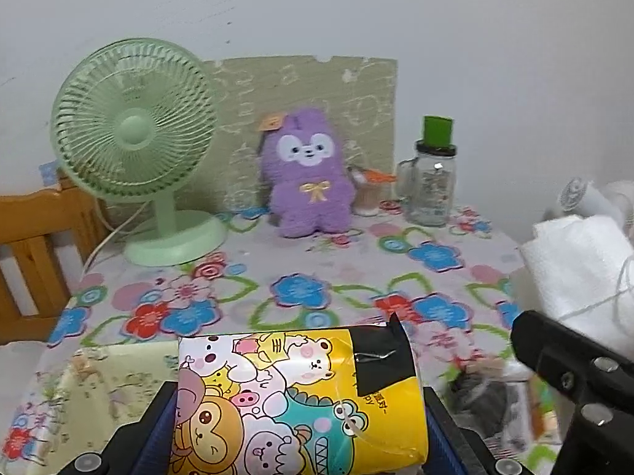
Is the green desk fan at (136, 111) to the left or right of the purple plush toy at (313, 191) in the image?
left
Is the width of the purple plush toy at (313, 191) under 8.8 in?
yes
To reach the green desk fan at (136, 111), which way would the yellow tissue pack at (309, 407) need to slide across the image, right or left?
left
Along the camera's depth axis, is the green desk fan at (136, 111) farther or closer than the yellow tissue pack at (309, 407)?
farther
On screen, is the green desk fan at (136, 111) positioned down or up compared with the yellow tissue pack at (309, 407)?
up
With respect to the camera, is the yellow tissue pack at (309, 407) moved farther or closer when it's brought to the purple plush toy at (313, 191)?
farther
